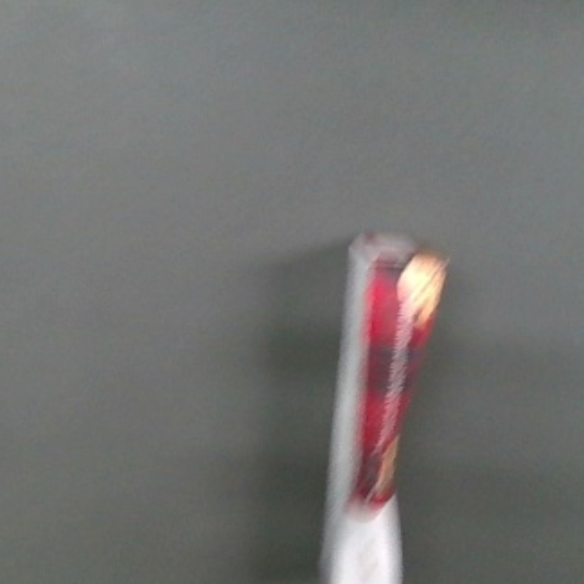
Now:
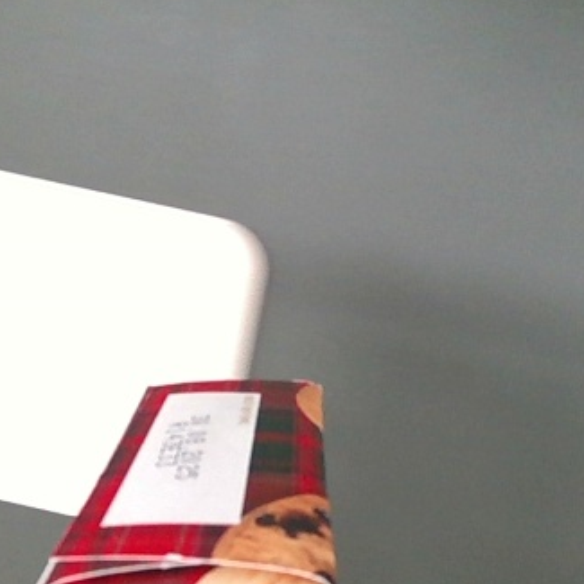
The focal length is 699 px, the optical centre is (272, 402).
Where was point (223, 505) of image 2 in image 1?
moved
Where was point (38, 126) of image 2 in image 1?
out of view
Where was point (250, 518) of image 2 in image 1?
moved
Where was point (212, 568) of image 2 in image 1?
moved
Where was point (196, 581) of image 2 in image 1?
moved
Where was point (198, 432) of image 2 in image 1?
moved
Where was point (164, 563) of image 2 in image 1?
moved
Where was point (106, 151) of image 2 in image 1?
out of view
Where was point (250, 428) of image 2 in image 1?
moved
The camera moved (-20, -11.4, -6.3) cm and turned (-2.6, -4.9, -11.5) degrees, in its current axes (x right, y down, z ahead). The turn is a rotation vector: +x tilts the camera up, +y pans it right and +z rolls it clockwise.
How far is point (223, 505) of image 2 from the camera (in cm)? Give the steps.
In image 1: it moved, so can't triangulate
Depth by eye: about 9.5 cm
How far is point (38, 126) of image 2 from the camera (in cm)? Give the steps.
In image 1: out of view, so can't triangulate
Depth by eye: about 40.1 cm
